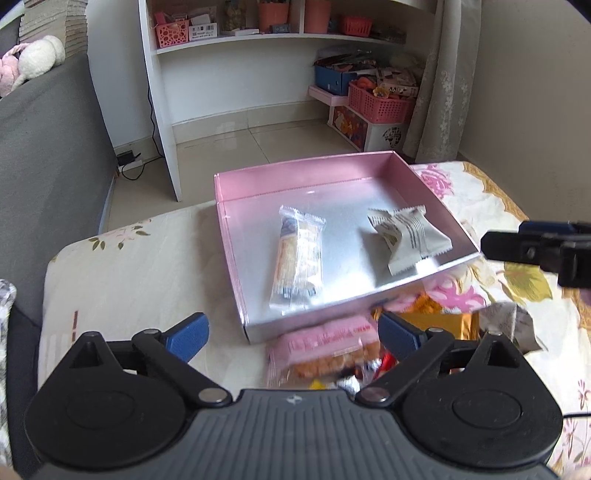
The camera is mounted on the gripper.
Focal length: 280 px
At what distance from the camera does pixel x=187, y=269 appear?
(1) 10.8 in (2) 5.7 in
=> (1) 10.8 in
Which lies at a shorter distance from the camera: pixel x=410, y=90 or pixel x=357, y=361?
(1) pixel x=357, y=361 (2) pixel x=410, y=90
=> (1) pixel x=357, y=361
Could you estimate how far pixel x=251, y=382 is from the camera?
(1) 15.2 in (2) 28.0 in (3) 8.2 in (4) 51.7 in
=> (3) 8.2 in
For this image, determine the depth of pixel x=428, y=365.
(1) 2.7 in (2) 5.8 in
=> (1) 2.7 in
